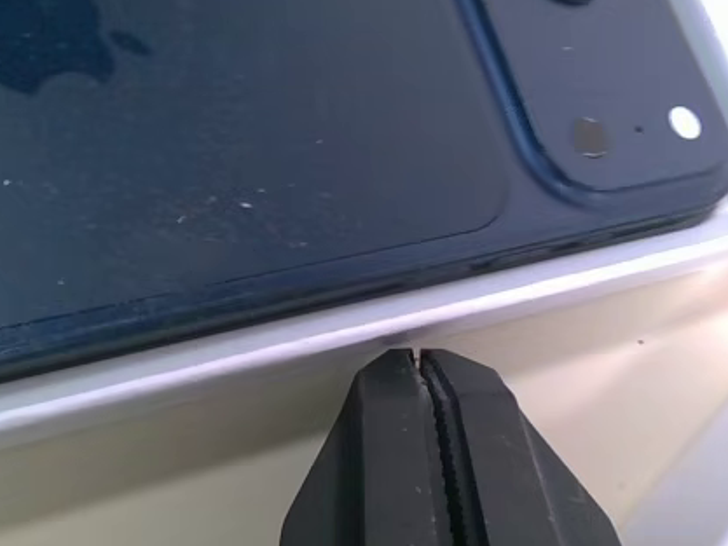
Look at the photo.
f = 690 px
Compared with the surface at <302, 306>, is the surface at <398, 471> closer to the camera? Reply YES or NO.
=> YES
Give me the direct distance from the surface at <302, 306> to the surface at <643, 496>.
=> The segment joining the surface at <302, 306> and the surface at <643, 496> has a length of 7.7 cm.
Distance from the surface at <398, 471> to the surface at <192, 368>?
=> The distance of the surface at <192, 368> from the surface at <398, 471> is about 3.0 cm.
What's the depth to the surface at <192, 368>?
=> Relative to the camera, the surface at <192, 368> sits at a depth of 8.2 cm.
Camera distance of the surface at <294, 513>?
=> By my estimate, the surface at <294, 513> is 6.7 cm from the camera.
Which is more close to camera, the surface at <629, 126> or the surface at <161, 332>?
=> Between the surface at <629, 126> and the surface at <161, 332>, the lens is nearest to the surface at <161, 332>.
depth from camera for the surface at <643, 496>
=> Looking through the camera, the surface at <643, 496> is about 12.2 cm away.
